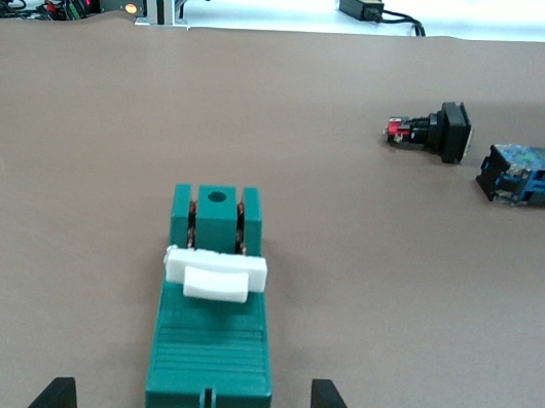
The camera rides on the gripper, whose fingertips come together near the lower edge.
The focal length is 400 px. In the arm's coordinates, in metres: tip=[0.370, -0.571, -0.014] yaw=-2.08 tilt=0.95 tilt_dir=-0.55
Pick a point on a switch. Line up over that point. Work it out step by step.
Switch: at (213, 328)
Where the gripper would land: (194, 401)
Error right in the picture ≈ 0.006 m
Error up in the picture ≈ 0.012 m
Picture right, in the arm's axes = (cos(yaw), sin(yaw)) = (cos(-2.08), sin(-2.08)) = (-0.487, -0.873)
Picture up, in the arm's axes = (-sin(yaw), cos(yaw)) = (0.873, -0.487)
Move = error right × picture right + error up × picture up = 0.006 × (-0.487, -0.873) + 0.012 × (0.873, -0.487) = (0.008, -0.011) m
Target = tip + move = (0.370, -0.571) + (0.008, -0.011) = (0.378, -0.582) m
Length of the move = √(0.008² + (-0.011)²) = 0.014 m
Already lined up (within 0.02 m)? 0.014 < 0.02, so yes
